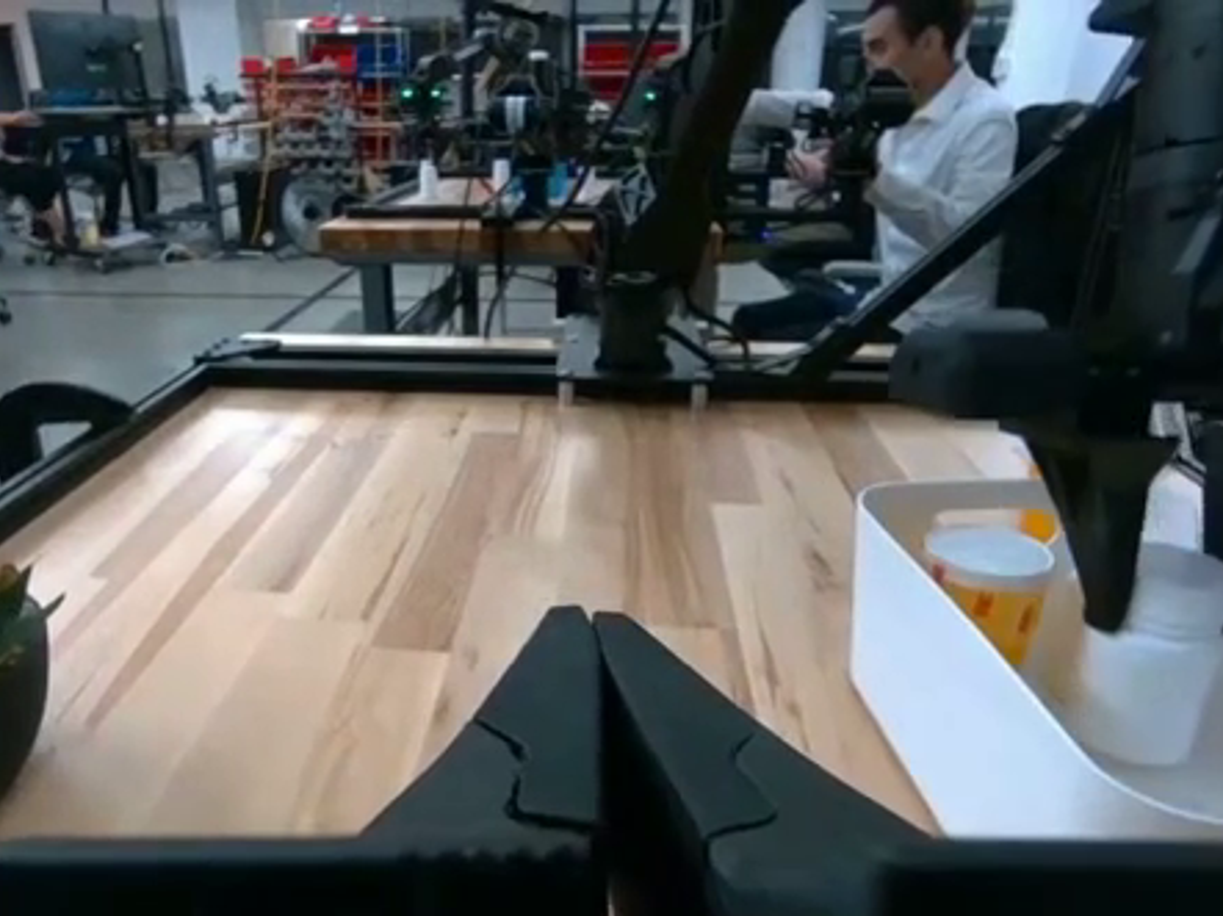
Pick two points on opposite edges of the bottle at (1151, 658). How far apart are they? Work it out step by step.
True span ≈ 7.8 cm
Opposite edges: (1112, 756), (1195, 550)
Span in the image = √((1195 - 1112)² + (756 - 550)²) = 222 px
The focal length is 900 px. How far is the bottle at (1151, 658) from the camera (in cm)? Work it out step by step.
Depth = focal length · true span / span in the image = 900 · 7.8 / 222 = 31.6 cm
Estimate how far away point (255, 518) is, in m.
0.55
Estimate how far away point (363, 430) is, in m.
0.69
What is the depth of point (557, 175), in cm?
189.6
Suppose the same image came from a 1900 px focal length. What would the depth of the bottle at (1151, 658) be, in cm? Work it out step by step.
Depth = focal length · true span / span in the image = 1900 · 7.8 / 222 = 66.8 cm
